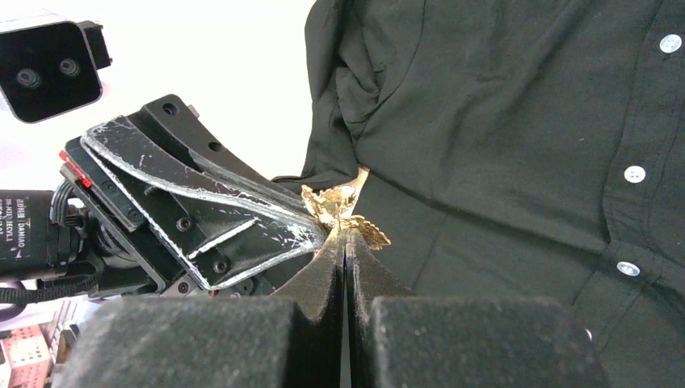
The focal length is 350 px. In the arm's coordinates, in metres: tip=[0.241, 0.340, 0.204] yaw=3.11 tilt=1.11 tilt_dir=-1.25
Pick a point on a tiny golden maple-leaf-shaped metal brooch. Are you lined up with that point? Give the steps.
Tiny golden maple-leaf-shaped metal brooch: pixel (329, 205)
Where the gripper would land if lowered vertically: (468, 235)
Offset right in the image ≈ -0.008 m
Offset up in the image ≈ 0.013 m
Image right, in the arm's axes = (cos(yaw), sin(yaw)) = (cos(3.11), sin(3.11)) = (-1.000, 0.032)
Image up, in the arm's axes = (-sin(yaw), cos(yaw)) = (-0.032, -1.000)
Move = offset right * image right + offset up * image up = -0.008 * (-1.000, 0.032) + 0.013 * (-0.032, -1.000) = (0.008, -0.013) m
Target = tip + move = (0.241, 0.340) + (0.008, -0.013) = (0.249, 0.327) m
Distance to move = sqrt(0.008^2 + (-0.013)^2) = 0.015 m
Lined up (within 0.02 m)? 0.015 < 0.02, so yes
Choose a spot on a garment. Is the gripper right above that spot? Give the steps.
Garment: pixel (500, 103)
Where the gripper would land if lowered vertically: (468, 235)
Offset right in the image ≈ 0.033 m
Offset up in the image ≈ 0.105 m
Image right, in the arm's axes = (cos(yaw), sin(yaw)) = (cos(3.11), sin(3.11)) = (-1.000, 0.032)
Image up, in the arm's axes = (-sin(yaw), cos(yaw)) = (-0.032, -1.000)
Move = offset right * image right + offset up * image up = 0.033 * (-1.000, 0.032) + 0.105 * (-0.032, -1.000) = (-0.036, -0.104) m
Target = tip + move = (0.241, 0.340) + (-0.036, -0.104) = (0.205, 0.236) m
Distance to move = sqrt((-0.036)^2 + (-0.104)^2) = 0.110 m
Lined up (within 0.02 m)? 0.110 >= 0.02, so no
